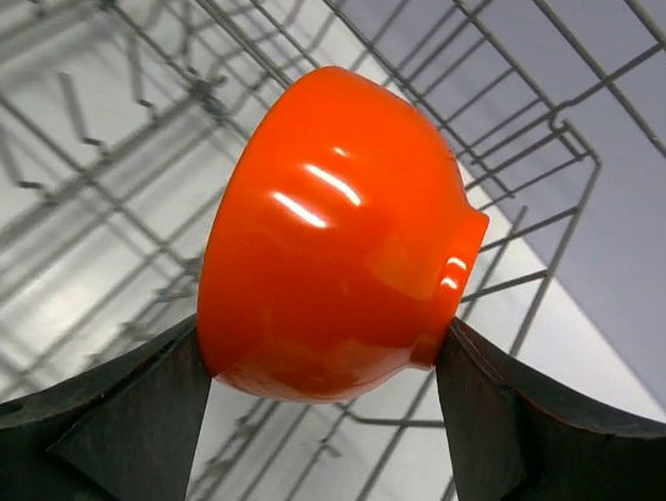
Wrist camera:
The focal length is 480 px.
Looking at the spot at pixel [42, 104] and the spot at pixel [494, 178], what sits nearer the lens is the spot at pixel [42, 104].
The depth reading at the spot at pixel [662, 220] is 42.4 cm.
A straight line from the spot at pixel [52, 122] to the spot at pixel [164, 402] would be 31.5 cm long.
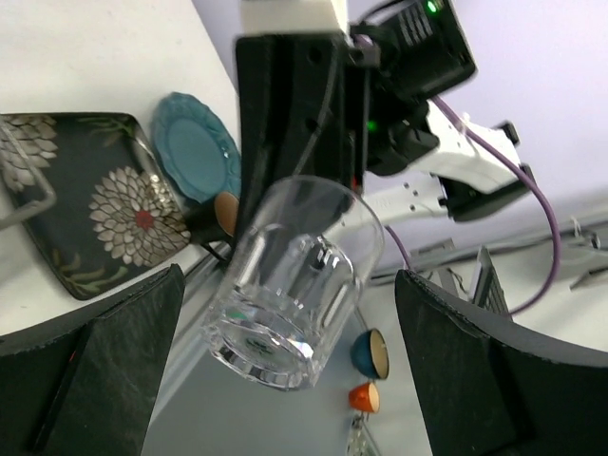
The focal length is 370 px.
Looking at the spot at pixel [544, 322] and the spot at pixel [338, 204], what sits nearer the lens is the spot at pixel [338, 204].
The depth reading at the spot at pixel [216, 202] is 50.1 cm.
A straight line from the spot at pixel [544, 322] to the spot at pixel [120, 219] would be 105.4 cm long.
